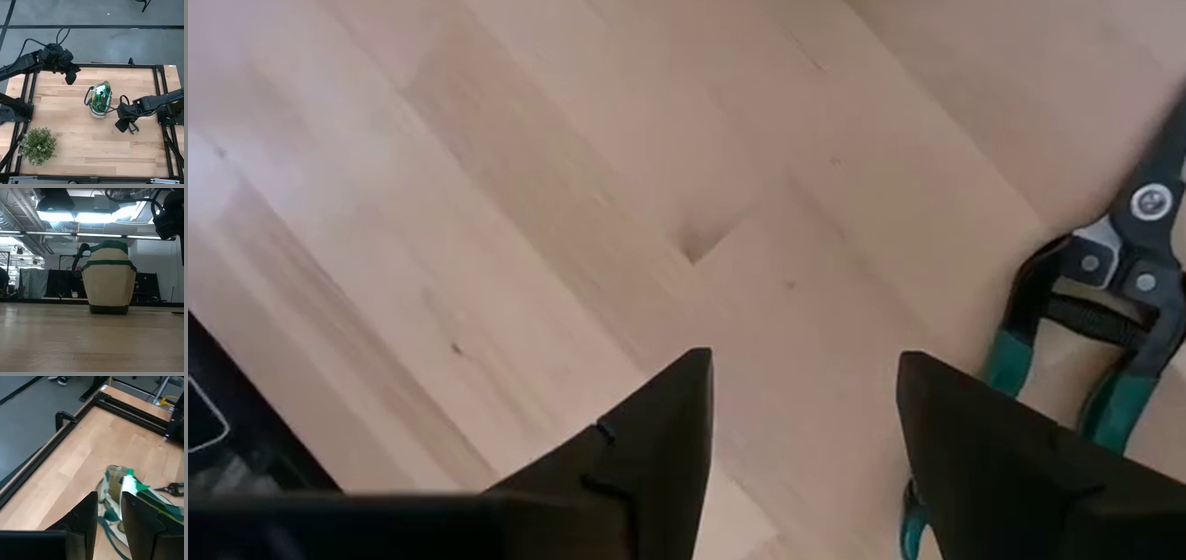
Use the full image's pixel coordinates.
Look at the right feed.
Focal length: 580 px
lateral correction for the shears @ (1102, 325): right
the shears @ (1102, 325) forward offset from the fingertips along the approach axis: 2.1 inches
